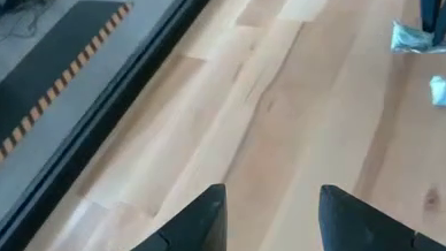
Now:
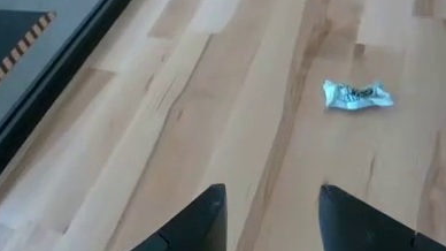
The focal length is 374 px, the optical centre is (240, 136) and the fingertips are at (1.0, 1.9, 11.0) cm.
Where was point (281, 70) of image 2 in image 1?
[380, 64]
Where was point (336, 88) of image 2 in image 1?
out of view
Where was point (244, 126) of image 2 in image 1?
[339, 120]
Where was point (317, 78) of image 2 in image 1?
[424, 74]
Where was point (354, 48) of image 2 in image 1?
out of view
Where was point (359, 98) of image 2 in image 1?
out of view
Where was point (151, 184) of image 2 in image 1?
[240, 174]
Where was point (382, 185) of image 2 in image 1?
out of view
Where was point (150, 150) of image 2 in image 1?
[239, 139]
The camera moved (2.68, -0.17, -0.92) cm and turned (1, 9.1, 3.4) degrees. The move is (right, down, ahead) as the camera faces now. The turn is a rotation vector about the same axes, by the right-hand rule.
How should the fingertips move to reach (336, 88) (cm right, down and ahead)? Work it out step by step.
In image 1: out of view, so can't triangulate
Depth ~ 30.0 cm
Right of the camera = (x - centre x) * depth / focal length = (336 - 240) * 30.0 / 374 = 7.7 cm
Down from the camera = (y - centre y) * depth / focal length = (88 - 136) * 30.0 / 374 = -3.9 cm
From the fingertips = (right, down, depth) - fingertips = (7.7, -3.9, 30.0) - (1.0, 1.9, 11.0) = (6.7, -5.8, 19.0) cm
Would closing now pinch that exact spot? no
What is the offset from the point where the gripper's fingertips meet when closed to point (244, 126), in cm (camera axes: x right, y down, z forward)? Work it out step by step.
In image 1: (339, 120)
Lens distortion: small
With the camera's turn undone = (339, 120) rotated by (-1, -9.1, -3.4) degrees = (277, 123)
Parallax in x = 277 - 244 = 33 px
Pixels from centre = 277 - 240 = 37 px
Depth = (focal length * move right - pixels from centre * move ahead) / parallax = (374 * 2.68 - 37 * (-0.92)) / 33 = (1002.32 - (-34.04)) / 33 = 1036.36 / 33 = 31.4 cm
Right of the camera = (x - centre x) * depth / focal length = (244 - 240) * 31.4 / 374 = 0.3 cm
Down from the camera = (y - centre y) * depth / focal length = (126 - 136) * 31.4 / 374 = -0.8 cm
From the fingertips = (right, down, depth) - fingertips = (0.3, -0.8, 31.4) - (1.0, 1.9, 11.0) = (-0.7, -2.7, 20.4) cm
Would closing now pinch that exact spot? no
